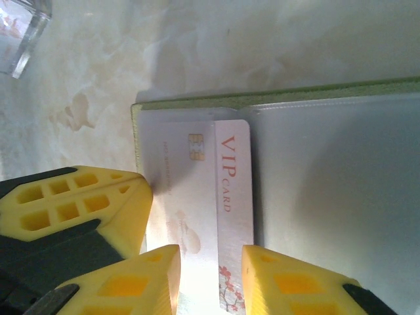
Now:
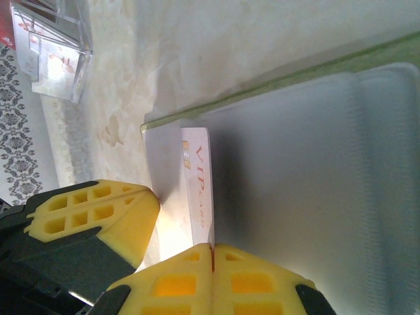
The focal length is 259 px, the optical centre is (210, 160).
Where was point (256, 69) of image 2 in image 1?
[308, 48]
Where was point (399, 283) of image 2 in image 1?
out of view
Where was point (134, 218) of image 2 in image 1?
[133, 210]
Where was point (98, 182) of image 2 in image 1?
[76, 169]
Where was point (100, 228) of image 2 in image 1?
[99, 220]
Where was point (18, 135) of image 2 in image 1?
out of view
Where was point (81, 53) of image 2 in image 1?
[35, 15]
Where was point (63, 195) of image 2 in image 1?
[34, 184]
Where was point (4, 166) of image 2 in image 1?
out of view
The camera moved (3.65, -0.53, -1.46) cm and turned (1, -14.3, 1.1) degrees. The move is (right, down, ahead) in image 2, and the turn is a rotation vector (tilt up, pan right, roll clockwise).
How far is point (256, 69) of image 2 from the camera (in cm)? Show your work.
In image 1: (308, 48)
Lens distortion: small
Without the rotation = (308, 48) rotated by (-1, 14.3, -1.1) degrees = (388, 35)
Shift in x = 388 - 256 = 132 px
Pixels from centre = 388 - 210 = 178 px
Depth = (focal length × move right - pixels from centre × move ahead) / shift = (259 × 3.65 - 178 × (-1.46)) / 132 = (945.35 - (-259.88)) / 132 = 1205.23 / 132 = 9.1 cm
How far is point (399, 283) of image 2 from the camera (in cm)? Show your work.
In image 1: out of view, so can't triangulate
Depth ≈ 6.6 cm
